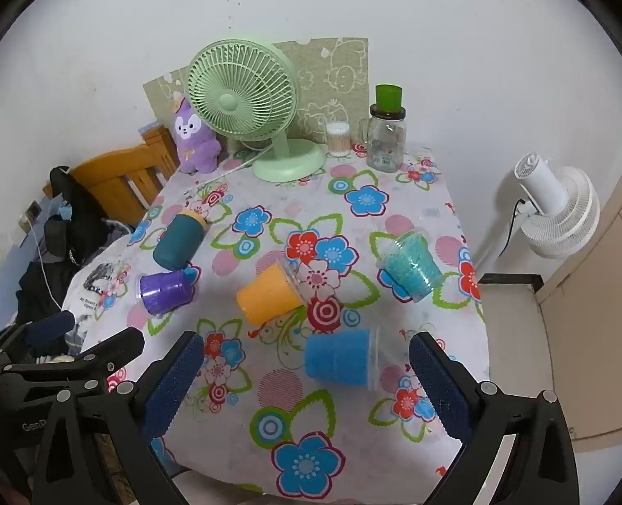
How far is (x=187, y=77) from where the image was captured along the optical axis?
0.339 meters

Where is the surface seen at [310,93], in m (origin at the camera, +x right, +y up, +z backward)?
(0.000, 0.386, -0.524)

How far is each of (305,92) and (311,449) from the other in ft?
2.253

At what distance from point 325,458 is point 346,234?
340mm

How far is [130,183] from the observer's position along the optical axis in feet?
2.546

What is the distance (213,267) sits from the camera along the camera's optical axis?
1.357ft

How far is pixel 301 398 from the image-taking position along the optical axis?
0.273m

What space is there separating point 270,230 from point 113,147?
74.8 cm

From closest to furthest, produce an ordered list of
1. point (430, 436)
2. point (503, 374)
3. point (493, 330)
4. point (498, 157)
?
point (430, 436), point (498, 157), point (503, 374), point (493, 330)

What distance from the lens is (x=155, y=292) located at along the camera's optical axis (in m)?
0.325

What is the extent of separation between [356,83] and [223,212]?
0.427m

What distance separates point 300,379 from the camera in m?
0.289

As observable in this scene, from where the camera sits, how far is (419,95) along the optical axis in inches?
19.06

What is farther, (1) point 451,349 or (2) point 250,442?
(1) point 451,349

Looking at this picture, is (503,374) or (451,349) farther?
(503,374)

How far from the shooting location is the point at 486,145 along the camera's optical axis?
541 millimetres

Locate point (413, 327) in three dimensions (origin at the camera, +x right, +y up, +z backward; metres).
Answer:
(0.140, -0.101, -0.311)

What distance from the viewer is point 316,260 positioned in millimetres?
399

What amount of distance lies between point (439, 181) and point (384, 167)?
127mm

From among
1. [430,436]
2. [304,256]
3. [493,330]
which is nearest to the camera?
[430,436]

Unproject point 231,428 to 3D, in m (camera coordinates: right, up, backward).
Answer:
(-0.101, -0.224, -0.253)

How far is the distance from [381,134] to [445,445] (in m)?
0.532
